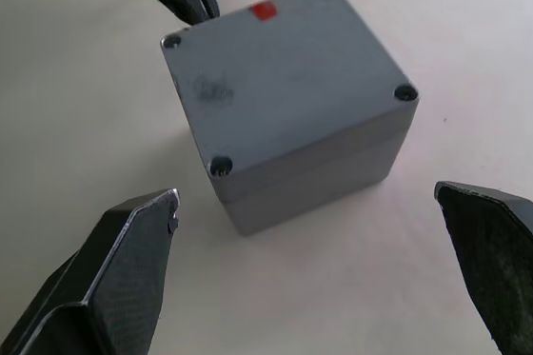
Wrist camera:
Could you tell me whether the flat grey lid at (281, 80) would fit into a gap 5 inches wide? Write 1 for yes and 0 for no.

1

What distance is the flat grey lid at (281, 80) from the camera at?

128 millimeters

